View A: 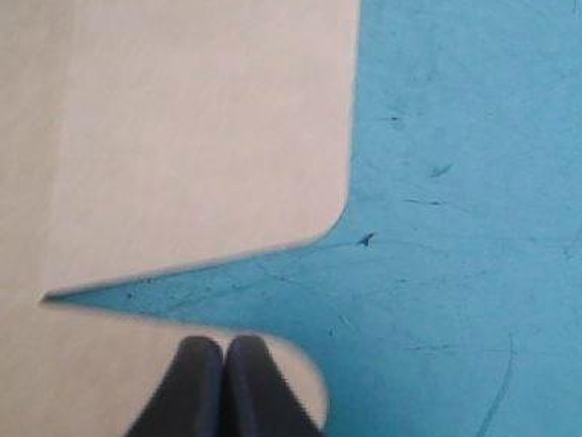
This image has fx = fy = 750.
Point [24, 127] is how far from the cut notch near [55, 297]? 2.3 in
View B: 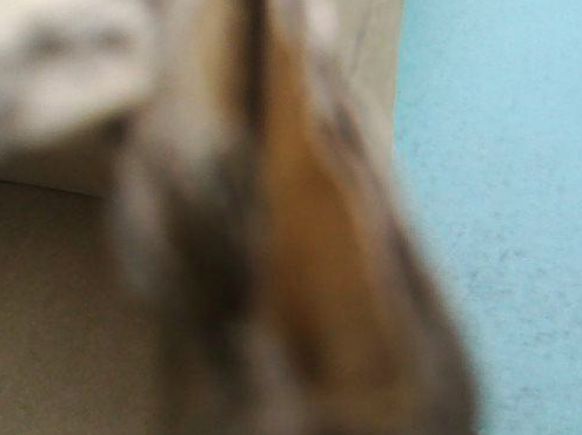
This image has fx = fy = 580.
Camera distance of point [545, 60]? 9.7 in
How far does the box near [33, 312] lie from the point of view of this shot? 9.0 in
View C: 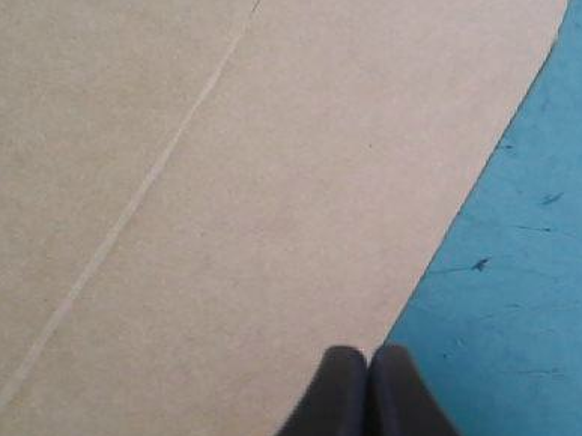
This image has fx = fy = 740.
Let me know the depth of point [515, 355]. 9.4 in
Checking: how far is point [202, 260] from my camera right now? 10.1 in
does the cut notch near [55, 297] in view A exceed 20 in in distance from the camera no
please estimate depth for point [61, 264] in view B 9.2 in
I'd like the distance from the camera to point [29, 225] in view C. 10.5 in
